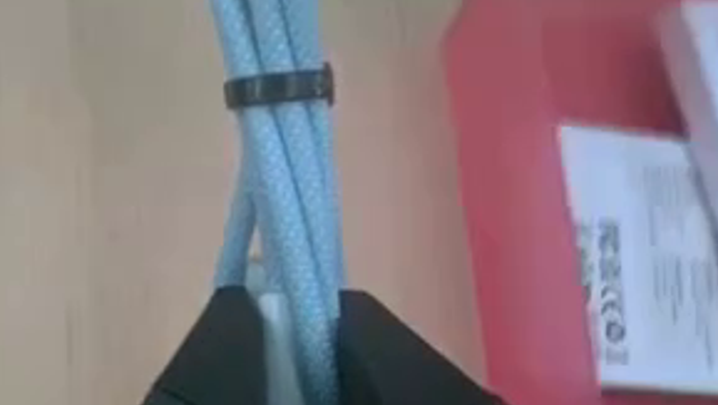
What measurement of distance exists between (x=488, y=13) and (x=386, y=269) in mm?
84

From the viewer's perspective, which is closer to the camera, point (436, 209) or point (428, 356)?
point (428, 356)

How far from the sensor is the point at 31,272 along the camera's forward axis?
0.740ft

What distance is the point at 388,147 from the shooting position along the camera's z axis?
275 mm

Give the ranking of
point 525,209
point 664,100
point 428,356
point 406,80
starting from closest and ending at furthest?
point 428,356, point 525,209, point 406,80, point 664,100

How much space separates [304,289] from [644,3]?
9.74 inches

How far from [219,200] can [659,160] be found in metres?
0.145

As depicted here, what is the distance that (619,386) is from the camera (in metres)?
0.256

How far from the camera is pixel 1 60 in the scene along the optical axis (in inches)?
9.47

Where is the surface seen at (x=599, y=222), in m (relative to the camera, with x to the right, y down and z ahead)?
(0.074, 0.006, 0.271)

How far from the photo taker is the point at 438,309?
263mm

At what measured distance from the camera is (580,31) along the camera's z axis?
306 mm

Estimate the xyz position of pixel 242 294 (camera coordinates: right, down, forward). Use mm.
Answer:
(-15, 12, 104)

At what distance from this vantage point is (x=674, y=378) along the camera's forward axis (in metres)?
0.262

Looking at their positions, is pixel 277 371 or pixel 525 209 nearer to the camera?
pixel 277 371

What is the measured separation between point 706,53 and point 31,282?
22.7cm

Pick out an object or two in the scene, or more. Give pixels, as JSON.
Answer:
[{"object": "light blue cord", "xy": [262, 18]}]

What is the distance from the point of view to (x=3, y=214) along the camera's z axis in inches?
8.96
